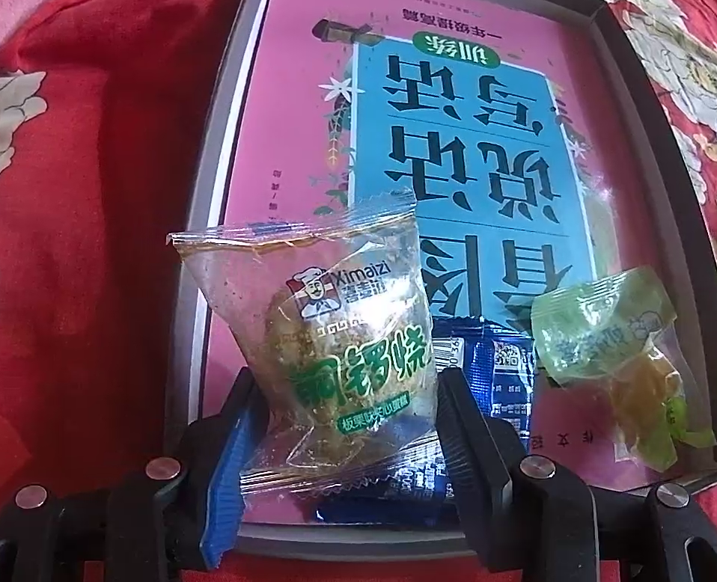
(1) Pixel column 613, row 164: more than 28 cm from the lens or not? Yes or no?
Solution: No
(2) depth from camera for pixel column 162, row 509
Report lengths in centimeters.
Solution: 7.0 cm
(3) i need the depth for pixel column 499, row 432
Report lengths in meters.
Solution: 0.090 m
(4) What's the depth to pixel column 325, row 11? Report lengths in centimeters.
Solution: 21.2 cm
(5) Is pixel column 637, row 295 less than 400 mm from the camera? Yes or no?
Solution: Yes
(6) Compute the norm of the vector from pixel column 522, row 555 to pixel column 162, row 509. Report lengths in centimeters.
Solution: 6.3 cm
